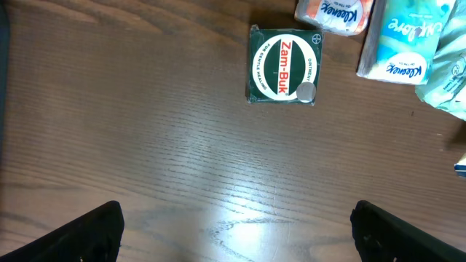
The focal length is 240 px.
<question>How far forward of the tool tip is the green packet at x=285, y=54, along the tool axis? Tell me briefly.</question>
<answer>It's 13.7 centimeters.</answer>
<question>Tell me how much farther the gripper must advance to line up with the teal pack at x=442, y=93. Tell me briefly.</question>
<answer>I'd say 12.3 centimeters.</answer>
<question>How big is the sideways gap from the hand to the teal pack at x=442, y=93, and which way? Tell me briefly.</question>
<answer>For the teal pack at x=442, y=93: 17.7 centimeters right.</answer>
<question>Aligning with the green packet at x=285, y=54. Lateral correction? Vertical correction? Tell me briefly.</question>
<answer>I'd say 4.3 centimeters right and 4.2 centimeters up.</answer>
